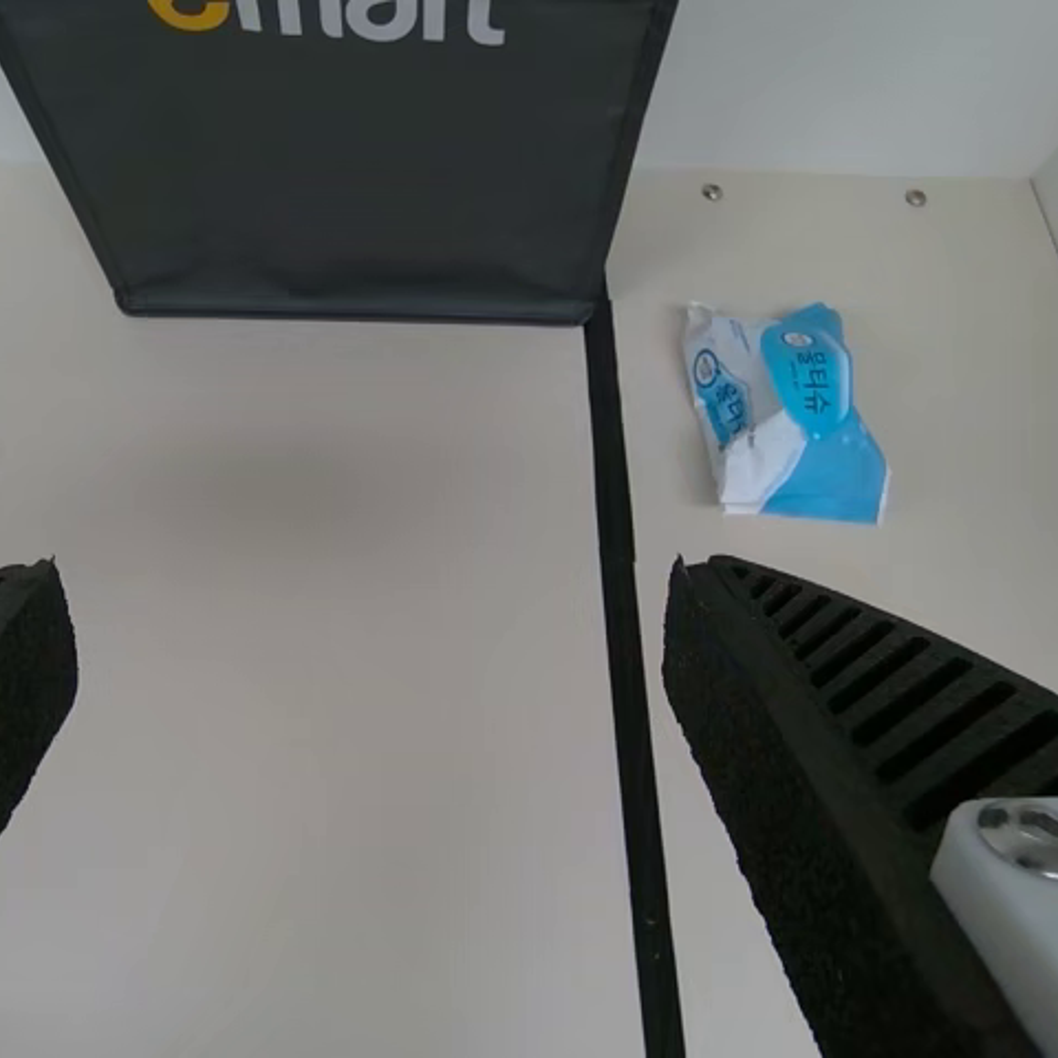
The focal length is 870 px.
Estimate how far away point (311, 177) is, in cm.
44.7
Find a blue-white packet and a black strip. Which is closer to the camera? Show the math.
Blue-white packet: at (794, 450), depth ≈ 45.1 cm
Black strip: at (662, 1019), depth ≈ 37.8 cm
Depths: 37.8 < 45.1
Closer to the camera: black strip
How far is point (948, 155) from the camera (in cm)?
58.8
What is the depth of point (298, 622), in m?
0.455
